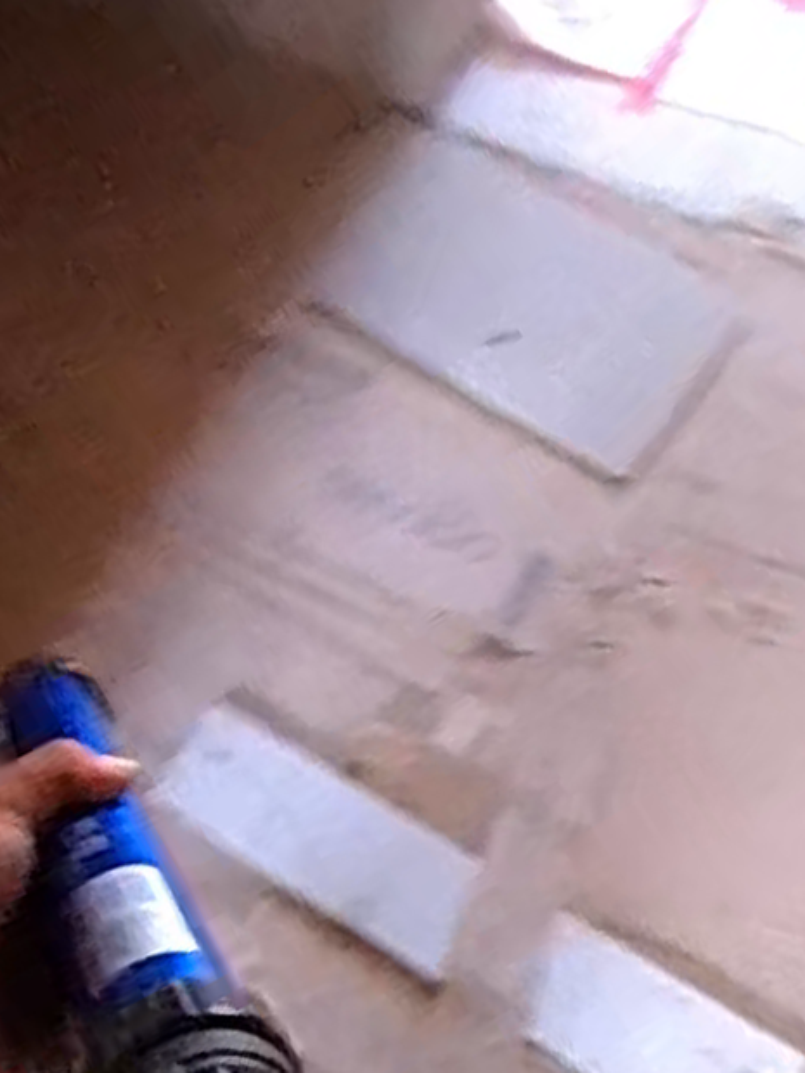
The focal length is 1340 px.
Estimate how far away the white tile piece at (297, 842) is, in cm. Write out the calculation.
Edge pixels: (180, 747), (458, 922)
True size: about 39.7 cm
Size in pixels = sqrt((458 - 180)^2 + (922 - 747)^2) = 328 px
Depth = focal length * true size / size in pixels = 1340 * 39.7 / 328 = 162.2 cm
